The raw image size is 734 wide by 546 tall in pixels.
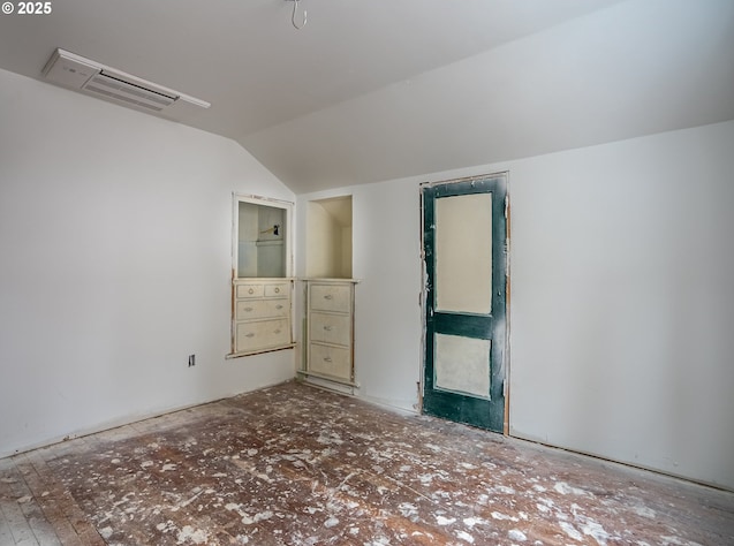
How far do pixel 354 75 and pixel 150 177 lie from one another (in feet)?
6.53

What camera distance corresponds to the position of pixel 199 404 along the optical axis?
142 inches

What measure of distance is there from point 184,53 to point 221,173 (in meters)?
1.54

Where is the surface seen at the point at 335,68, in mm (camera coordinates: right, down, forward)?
(-205, -1349, 2504)

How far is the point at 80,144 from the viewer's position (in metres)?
2.90

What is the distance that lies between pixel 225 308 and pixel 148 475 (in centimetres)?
175

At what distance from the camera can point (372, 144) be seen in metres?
3.32

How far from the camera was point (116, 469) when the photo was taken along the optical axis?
239 cm

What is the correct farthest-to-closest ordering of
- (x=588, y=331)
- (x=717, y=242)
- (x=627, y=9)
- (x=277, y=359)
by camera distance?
(x=277, y=359) → (x=588, y=331) → (x=717, y=242) → (x=627, y=9)

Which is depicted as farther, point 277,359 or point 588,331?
point 277,359

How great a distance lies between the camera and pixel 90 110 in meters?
2.94

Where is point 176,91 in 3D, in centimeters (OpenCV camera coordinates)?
(-142, -136, 284)

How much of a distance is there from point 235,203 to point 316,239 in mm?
1013

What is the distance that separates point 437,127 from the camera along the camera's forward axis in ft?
9.60

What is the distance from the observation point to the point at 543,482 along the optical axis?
227cm

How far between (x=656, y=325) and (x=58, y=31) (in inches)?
156

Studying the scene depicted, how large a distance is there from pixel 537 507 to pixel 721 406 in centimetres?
127

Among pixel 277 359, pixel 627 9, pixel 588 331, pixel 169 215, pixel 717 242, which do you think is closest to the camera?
pixel 627 9

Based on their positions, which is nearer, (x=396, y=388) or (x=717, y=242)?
(x=717, y=242)

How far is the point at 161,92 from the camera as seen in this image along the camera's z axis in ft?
9.33

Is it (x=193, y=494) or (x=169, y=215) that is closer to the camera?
(x=193, y=494)

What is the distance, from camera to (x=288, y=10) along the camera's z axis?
196cm

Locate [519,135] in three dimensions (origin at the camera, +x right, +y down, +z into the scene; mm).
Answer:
(1098, -994, 2739)
